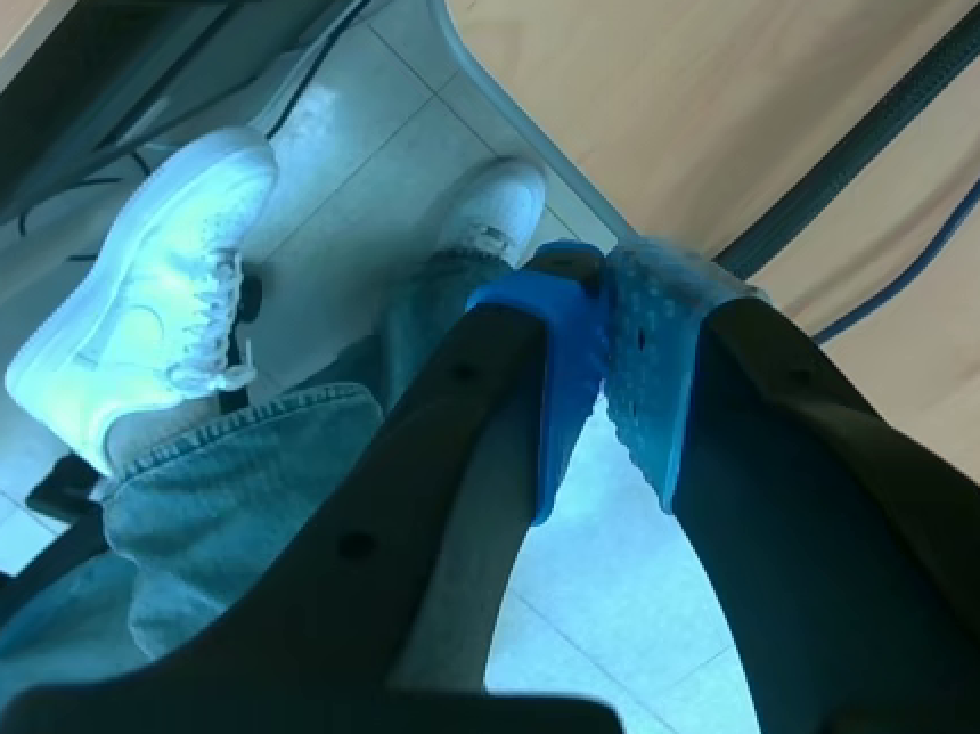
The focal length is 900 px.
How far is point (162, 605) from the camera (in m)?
0.608
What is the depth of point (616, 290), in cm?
12.7
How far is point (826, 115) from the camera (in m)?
0.353
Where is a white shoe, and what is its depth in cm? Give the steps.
Pixel: (135, 340)
Endpoints: (73, 451), (276, 170)
Apparent span = √((276 - 73)² + (451 - 170)²) = 347 px
Physical span ≈ 25.0 cm
Distance = focal length · physical span / apparent span = 900 · 25.0 / 347 = 64.8 cm
